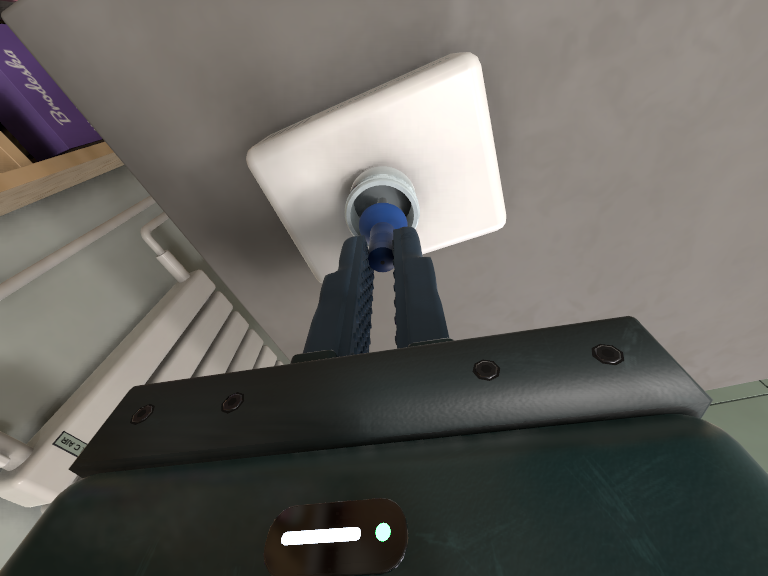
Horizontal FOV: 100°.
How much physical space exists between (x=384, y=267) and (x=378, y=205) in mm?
38

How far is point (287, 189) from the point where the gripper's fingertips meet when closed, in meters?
0.095

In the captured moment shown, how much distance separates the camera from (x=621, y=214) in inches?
10.96

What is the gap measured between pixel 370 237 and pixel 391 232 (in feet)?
0.034

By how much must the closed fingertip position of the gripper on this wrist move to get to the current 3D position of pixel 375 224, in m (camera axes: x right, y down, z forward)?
(-0.004, -0.014, 0.009)

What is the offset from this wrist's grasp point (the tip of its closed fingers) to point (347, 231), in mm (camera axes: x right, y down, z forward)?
(-25, -22, 73)

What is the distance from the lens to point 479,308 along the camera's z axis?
34.1 cm

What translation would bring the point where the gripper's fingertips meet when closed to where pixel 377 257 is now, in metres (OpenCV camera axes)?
(-0.002, 0.005, -0.012)

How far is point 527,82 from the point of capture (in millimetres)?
223

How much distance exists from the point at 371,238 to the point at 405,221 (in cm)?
2.6

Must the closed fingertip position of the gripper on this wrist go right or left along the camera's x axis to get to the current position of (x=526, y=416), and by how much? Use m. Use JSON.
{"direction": "right", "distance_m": 0.023}

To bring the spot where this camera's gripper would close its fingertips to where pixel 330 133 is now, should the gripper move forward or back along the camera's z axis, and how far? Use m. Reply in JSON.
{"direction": "forward", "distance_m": 0.036}

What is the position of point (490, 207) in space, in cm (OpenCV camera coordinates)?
(7.1, -5.3, 21.3)

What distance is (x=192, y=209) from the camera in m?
0.279

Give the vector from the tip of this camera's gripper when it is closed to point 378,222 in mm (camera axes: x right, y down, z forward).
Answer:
(-2, -15, 9)

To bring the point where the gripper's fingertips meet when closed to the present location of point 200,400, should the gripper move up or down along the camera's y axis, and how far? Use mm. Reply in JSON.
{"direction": "down", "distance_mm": 41}

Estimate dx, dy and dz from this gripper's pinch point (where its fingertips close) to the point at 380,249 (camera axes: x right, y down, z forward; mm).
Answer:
(-1, 1, -13)

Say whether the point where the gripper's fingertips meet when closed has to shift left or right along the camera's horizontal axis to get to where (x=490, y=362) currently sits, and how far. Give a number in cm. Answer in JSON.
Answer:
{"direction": "right", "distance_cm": 2.0}

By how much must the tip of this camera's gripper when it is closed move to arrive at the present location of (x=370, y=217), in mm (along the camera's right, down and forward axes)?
(-6, -18, 11)

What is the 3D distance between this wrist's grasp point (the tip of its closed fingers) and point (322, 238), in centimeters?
8.9
